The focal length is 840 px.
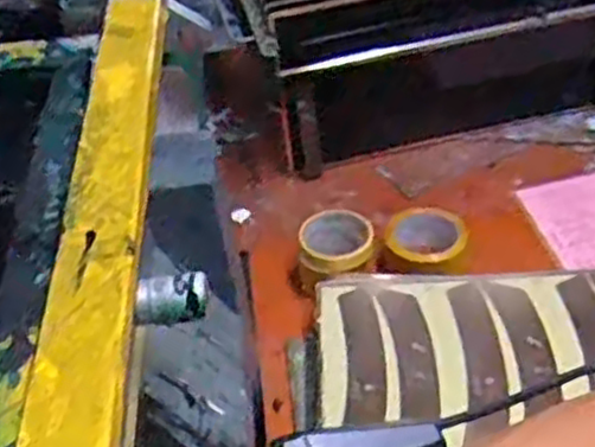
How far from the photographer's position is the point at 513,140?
1202mm

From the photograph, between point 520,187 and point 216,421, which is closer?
point 216,421

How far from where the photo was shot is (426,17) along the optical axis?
1153 millimetres

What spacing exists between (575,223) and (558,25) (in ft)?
0.90

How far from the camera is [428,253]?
40.21 inches

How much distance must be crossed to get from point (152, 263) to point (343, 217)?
350 millimetres

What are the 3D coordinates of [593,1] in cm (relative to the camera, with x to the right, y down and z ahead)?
(37.4, -27.6, 108.6)

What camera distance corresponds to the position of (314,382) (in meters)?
0.91

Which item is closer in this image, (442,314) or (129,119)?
(129,119)

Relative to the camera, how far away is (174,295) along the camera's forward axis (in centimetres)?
58.6

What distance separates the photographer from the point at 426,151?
1202mm

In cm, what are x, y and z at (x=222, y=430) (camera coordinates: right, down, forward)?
(-6.5, 18.0, 71.7)

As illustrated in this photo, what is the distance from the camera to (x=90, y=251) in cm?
45.8

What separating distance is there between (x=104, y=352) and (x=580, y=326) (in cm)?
63.1

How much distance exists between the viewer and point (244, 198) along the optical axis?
118.7 centimetres

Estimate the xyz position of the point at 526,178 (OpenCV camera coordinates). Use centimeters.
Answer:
(31.8, -6.1, 116.7)

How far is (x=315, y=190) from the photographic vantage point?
1.20m

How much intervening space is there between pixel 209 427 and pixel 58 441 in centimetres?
35.2

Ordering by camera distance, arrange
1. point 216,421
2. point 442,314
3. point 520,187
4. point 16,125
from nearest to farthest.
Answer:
point 16,125 → point 216,421 → point 442,314 → point 520,187

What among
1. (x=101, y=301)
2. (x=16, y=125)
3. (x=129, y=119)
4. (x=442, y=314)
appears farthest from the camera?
(x=442, y=314)

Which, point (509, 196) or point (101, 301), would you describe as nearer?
point (101, 301)

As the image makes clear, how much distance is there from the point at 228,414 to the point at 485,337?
30.5cm

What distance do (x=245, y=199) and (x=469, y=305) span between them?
393 millimetres
